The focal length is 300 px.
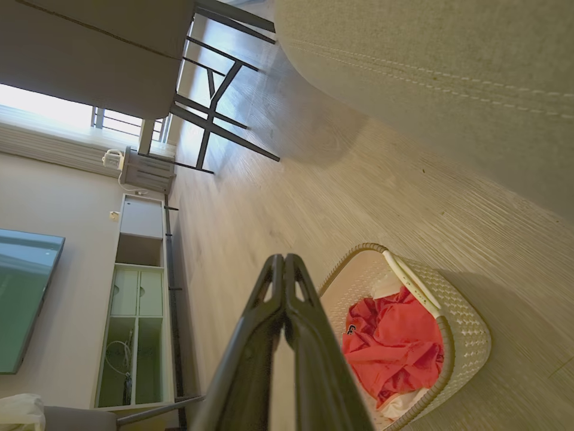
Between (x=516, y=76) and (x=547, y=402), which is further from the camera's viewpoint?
(x=547, y=402)

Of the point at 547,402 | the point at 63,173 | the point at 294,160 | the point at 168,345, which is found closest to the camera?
the point at 547,402

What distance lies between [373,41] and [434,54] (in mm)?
65

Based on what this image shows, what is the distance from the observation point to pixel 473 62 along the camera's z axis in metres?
0.17

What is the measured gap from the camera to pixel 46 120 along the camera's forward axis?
10.152 feet

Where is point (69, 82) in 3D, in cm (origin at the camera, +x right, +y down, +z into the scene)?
(-57.5, -35.1, 75.7)

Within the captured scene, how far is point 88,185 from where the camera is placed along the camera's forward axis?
3138 millimetres

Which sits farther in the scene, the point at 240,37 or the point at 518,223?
the point at 240,37

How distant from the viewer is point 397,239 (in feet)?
1.96

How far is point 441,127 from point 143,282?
81.98 inches

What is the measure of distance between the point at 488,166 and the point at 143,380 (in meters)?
2.00

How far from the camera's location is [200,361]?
5.181ft

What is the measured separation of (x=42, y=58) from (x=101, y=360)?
164.3 centimetres

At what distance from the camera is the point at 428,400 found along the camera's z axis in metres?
0.32

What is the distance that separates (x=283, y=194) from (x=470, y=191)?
0.66 m

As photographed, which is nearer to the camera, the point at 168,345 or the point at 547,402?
the point at 547,402

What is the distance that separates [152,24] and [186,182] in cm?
209.1

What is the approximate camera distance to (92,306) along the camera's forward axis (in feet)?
6.64

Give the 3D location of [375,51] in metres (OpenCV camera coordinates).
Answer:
(0.071, -0.133, 0.239)

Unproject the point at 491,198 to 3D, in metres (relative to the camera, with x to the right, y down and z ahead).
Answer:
(0.314, -0.026, 0.456)

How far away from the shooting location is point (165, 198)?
10.741ft

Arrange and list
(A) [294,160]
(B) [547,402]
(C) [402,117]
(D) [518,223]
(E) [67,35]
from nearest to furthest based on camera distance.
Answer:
(C) [402,117] → (B) [547,402] → (D) [518,223] → (E) [67,35] → (A) [294,160]

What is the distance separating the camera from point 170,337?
1.70 m
